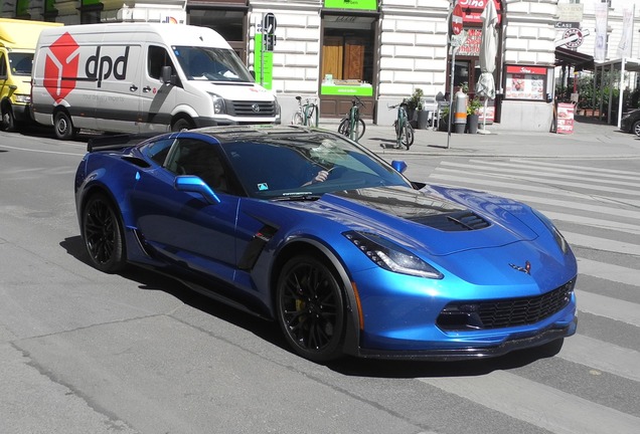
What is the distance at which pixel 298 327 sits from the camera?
17.1ft

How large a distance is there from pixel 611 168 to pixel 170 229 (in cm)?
1473

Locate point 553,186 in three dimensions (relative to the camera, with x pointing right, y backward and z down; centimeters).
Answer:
(405, -1459, -53)

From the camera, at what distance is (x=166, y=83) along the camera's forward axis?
1811cm

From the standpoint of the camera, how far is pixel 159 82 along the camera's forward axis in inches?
721

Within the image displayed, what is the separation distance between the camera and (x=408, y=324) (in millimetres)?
4684

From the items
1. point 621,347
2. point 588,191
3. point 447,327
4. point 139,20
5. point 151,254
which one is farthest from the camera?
point 139,20

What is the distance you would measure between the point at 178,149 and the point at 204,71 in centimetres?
1200

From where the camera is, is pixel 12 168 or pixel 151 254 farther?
pixel 12 168

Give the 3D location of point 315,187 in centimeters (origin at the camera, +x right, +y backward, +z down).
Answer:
(-3, -595, -21)

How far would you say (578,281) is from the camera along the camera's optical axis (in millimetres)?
7449

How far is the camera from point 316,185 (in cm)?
598

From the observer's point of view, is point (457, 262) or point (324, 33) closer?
point (457, 262)

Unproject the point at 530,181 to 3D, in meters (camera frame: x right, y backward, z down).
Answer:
(3.81, -15.23, -0.65)

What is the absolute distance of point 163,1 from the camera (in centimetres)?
2877

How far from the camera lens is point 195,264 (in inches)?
239

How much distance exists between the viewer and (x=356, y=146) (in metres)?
6.91

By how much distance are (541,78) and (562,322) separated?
27.0m

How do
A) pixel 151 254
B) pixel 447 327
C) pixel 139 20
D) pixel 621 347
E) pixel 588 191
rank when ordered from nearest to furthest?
pixel 447 327
pixel 621 347
pixel 151 254
pixel 588 191
pixel 139 20

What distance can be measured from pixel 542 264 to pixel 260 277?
5.83 ft

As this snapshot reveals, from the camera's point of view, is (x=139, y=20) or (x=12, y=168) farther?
(x=139, y=20)

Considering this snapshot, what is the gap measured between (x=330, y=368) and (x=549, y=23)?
27.8 meters

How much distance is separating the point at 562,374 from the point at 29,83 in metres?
21.1
